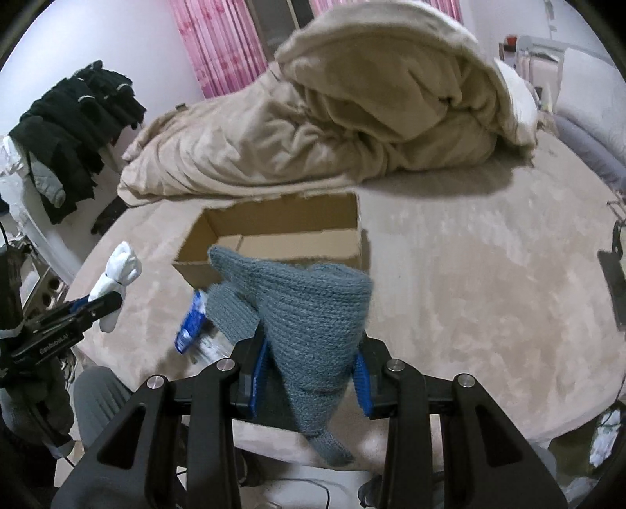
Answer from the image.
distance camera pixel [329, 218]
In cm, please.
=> 35.2
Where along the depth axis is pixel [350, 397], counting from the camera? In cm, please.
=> 20.7
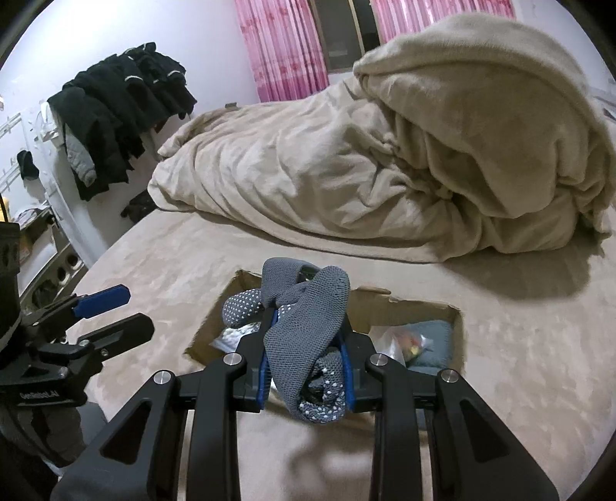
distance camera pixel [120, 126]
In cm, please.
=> 94.5
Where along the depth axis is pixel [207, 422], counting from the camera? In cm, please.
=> 4.8
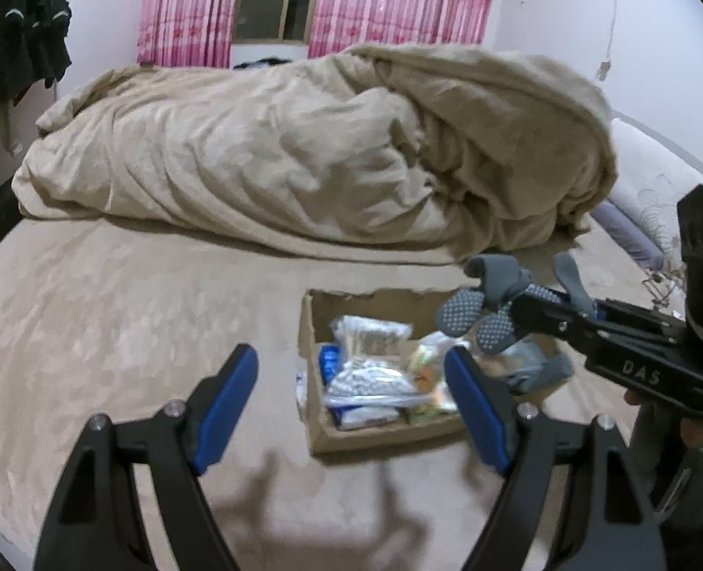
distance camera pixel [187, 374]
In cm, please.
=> 22.8
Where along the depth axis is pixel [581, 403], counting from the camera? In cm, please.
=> 26.8
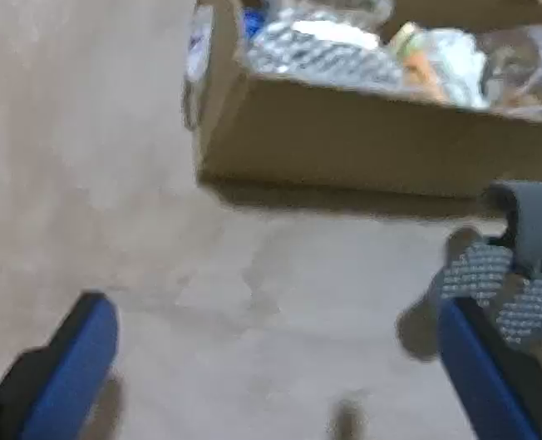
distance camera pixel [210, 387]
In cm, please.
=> 17.1
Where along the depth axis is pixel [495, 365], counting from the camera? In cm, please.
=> 9.0
